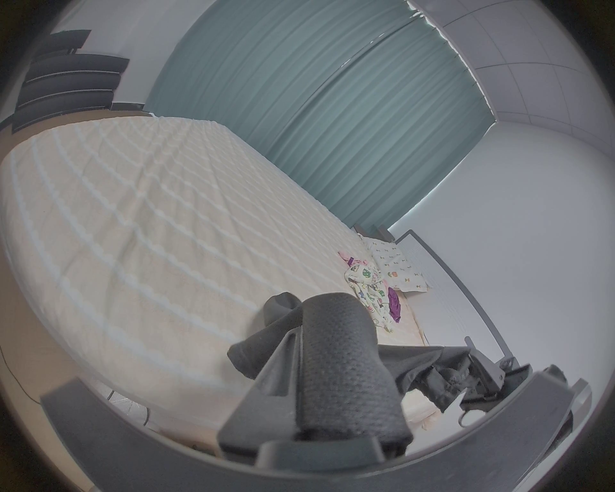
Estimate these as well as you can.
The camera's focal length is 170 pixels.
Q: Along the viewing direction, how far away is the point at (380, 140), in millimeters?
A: 1430 millimeters
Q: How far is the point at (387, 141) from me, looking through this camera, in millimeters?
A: 1433 millimeters
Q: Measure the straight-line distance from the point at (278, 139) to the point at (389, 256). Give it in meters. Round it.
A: 1.52 meters
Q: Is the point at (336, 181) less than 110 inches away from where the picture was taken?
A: yep
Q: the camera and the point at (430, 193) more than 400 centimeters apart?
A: nope
